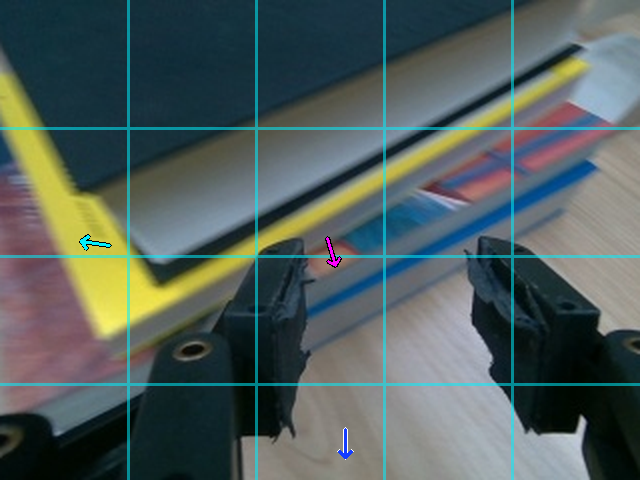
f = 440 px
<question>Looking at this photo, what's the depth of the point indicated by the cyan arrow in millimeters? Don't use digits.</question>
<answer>one hundred thirty-six millimetres</answer>
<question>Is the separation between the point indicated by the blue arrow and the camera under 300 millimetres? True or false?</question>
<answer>true</answer>
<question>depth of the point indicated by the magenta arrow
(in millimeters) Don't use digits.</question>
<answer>one hundred forty-six millimetres</answer>
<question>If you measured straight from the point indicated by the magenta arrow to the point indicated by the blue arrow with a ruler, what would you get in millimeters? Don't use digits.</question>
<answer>seventy-three millimetres</answer>
